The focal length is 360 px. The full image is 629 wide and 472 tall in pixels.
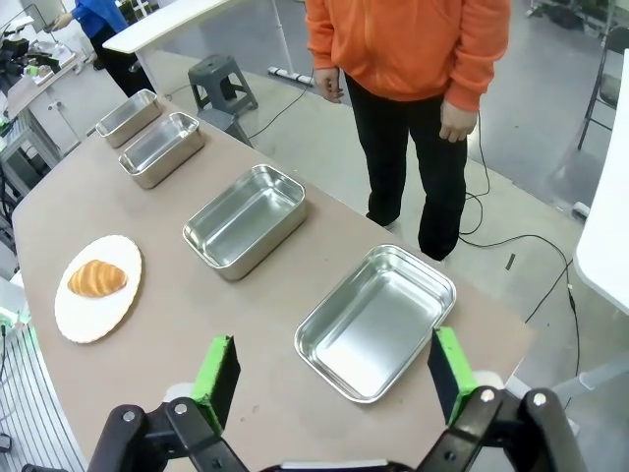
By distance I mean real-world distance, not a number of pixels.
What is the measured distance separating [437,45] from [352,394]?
64.4cm

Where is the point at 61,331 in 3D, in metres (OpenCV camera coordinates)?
(-0.460, 0.160, 0.513)

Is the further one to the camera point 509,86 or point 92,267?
point 509,86

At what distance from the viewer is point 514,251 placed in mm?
1396

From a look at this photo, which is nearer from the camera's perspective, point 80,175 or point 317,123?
point 80,175

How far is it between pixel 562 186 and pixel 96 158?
6.623ft

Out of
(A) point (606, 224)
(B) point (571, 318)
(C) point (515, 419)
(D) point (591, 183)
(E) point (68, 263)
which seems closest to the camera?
(C) point (515, 419)

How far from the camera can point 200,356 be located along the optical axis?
0.466 metres

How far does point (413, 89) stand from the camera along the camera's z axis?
28.03 inches

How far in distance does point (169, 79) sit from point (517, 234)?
3191mm

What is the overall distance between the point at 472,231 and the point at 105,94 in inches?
148.04

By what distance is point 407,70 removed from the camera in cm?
66.7

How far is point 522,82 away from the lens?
204.6cm

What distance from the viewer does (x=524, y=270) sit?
1.338 meters

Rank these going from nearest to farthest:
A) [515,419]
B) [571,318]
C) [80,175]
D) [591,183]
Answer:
1. [515,419]
2. [80,175]
3. [571,318]
4. [591,183]

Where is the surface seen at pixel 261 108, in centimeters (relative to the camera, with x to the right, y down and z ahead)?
(-37.1, -94.0, 233.5)

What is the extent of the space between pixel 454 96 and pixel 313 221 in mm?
436

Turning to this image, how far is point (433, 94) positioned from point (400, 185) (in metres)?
0.618

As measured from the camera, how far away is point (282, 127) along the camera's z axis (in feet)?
7.117

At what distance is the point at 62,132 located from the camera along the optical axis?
8.806 feet

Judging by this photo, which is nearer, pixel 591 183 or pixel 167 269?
pixel 167 269

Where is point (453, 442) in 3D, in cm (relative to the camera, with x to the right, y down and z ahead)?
(3.4, 4.9, 7.2)

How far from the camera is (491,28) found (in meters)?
0.521
